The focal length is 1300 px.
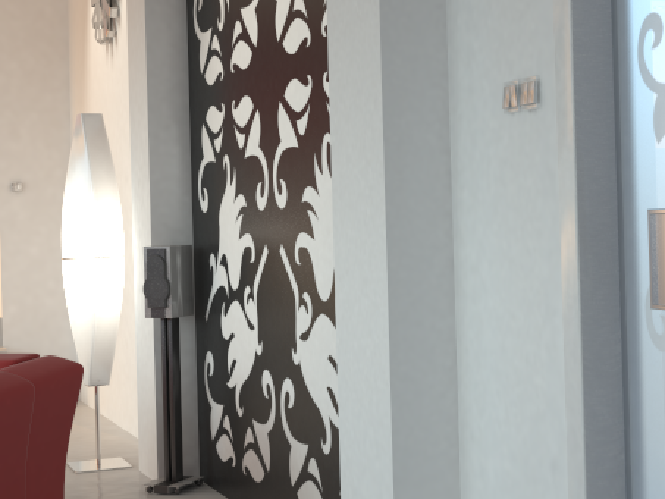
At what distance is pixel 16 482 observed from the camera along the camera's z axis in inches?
180

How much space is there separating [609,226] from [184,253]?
3301 millimetres

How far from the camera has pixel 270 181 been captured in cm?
505

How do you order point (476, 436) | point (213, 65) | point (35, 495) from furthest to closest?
1. point (213, 65)
2. point (35, 495)
3. point (476, 436)

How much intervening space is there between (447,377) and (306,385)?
126cm

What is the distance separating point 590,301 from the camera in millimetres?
2938

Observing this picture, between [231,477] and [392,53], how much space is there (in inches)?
108

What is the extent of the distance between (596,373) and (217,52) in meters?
3.17

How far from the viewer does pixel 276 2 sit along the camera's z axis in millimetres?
4915

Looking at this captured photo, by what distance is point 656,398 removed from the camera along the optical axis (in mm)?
2849

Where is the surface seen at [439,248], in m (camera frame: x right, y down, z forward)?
(0.29, 0.00, 3.55)

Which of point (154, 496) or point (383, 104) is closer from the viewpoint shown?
point (383, 104)

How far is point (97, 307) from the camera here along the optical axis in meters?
6.53

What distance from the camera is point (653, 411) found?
2.86 meters

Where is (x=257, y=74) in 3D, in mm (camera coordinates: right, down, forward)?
(-297, -698, 5168)

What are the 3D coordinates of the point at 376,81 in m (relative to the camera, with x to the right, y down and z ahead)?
(0.12, -0.46, 3.52)

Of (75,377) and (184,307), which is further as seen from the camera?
(184,307)

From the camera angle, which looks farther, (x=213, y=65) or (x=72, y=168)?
(x=72, y=168)

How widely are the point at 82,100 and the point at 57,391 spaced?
4355 mm

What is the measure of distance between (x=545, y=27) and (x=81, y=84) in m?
6.18

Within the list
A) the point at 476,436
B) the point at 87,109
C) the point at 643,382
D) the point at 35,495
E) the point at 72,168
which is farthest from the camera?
the point at 87,109

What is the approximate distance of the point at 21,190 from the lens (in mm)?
9130

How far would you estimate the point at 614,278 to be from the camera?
2959 mm
